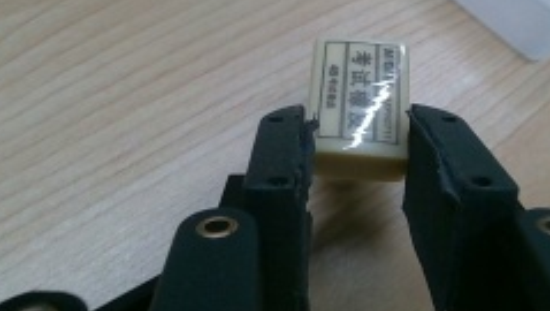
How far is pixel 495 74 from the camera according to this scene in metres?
0.140

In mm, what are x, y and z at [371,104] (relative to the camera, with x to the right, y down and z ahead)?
(19, -10, 99)

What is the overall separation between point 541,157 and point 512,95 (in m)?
0.020

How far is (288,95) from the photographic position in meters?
0.141

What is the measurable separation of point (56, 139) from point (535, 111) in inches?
5.15

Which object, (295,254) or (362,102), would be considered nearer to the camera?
(295,254)

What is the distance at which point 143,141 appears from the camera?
0.136 m

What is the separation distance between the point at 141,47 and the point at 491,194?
0.115 m

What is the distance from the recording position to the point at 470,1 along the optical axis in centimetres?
14.9

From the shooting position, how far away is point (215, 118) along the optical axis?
0.138 meters

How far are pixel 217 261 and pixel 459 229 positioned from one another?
3.5cm

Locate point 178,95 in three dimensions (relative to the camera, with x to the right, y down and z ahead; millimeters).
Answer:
(-27, -17, 143)

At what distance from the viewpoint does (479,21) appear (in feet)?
0.495

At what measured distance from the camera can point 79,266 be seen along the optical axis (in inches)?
4.73

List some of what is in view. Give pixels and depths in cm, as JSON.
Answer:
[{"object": "small cream eraser", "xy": [357, 104], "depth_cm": 9.9}]

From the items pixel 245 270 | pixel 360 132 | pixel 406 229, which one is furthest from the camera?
pixel 406 229

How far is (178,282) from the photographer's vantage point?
62mm

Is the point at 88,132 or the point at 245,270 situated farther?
the point at 88,132
